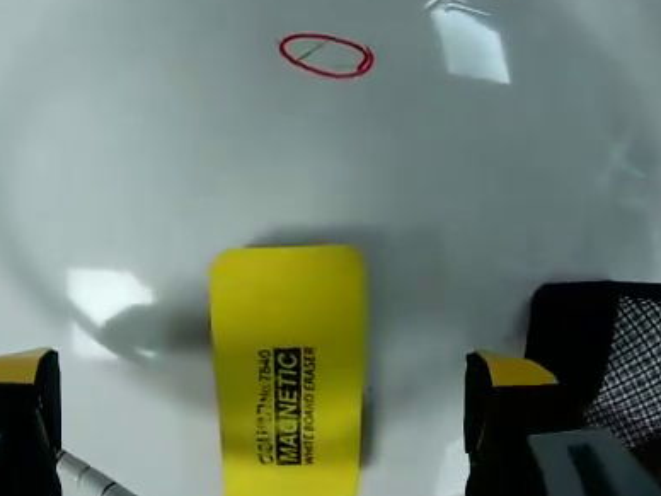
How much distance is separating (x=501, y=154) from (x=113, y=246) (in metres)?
0.175

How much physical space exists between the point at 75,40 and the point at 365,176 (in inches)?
6.01

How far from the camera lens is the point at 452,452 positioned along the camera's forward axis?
148mm

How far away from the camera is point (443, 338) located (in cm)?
14.6

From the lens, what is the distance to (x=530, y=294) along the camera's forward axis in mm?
154

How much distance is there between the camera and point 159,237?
0.418 feet

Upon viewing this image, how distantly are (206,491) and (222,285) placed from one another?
0.347ft

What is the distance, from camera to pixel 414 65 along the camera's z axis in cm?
14.5

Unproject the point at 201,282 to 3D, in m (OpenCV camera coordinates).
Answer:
(-0.048, 0.014, 0.130)

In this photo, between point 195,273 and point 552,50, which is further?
point 552,50

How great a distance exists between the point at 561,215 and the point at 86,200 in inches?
8.79

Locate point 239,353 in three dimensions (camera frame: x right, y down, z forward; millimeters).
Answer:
(-28, 34, 108)

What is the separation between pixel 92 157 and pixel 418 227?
13.9 cm

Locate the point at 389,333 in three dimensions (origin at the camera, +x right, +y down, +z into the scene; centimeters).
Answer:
(2.4, 3.5, 14.2)

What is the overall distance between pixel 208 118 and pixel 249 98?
1.9 cm

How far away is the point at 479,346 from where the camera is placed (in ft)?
0.490

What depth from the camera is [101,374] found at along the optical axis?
0.404 feet

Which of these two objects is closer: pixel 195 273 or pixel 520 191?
pixel 195 273

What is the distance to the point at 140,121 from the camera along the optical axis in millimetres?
125

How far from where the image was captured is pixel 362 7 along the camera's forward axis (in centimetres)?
14.1
